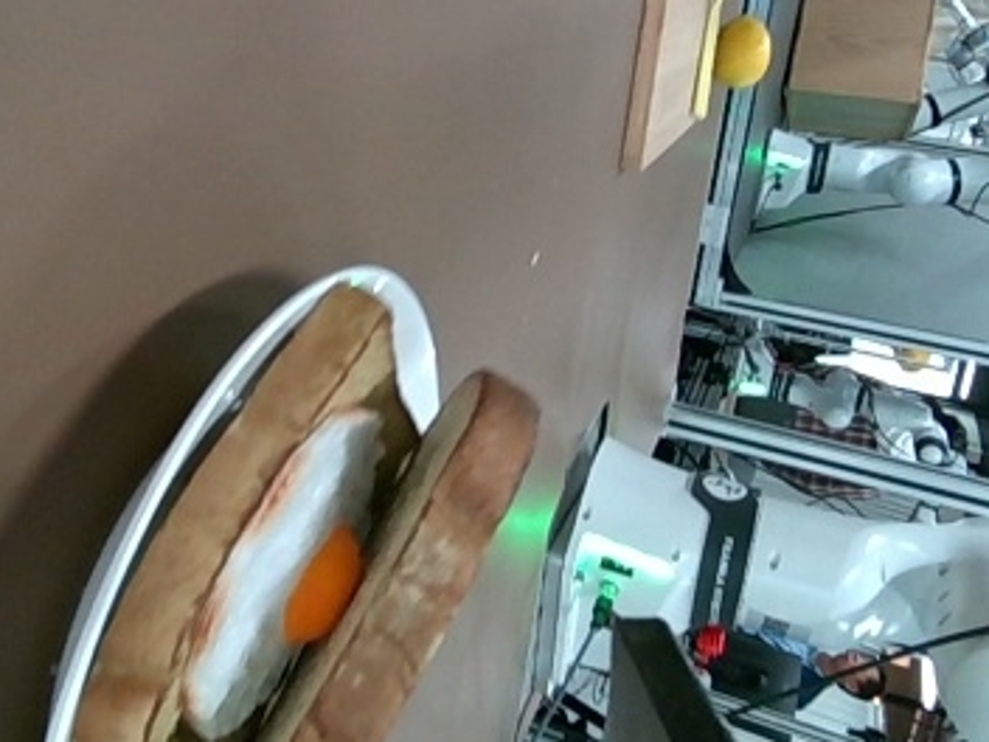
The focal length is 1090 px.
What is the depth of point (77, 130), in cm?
23.0
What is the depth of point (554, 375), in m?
0.770
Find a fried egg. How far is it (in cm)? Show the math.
Position in the image: (285, 583)
Edges: (199, 735), (378, 423)
Size in pixels = sqrt((378 - 199)^2 + (735 - 423)^2) = 360 px
Actual size ≈ 9.0 cm
Depth = focal length * actual size / size in pixels = 1090 * 9.0 / 360 = 27.2 cm
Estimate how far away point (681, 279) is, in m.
1.439
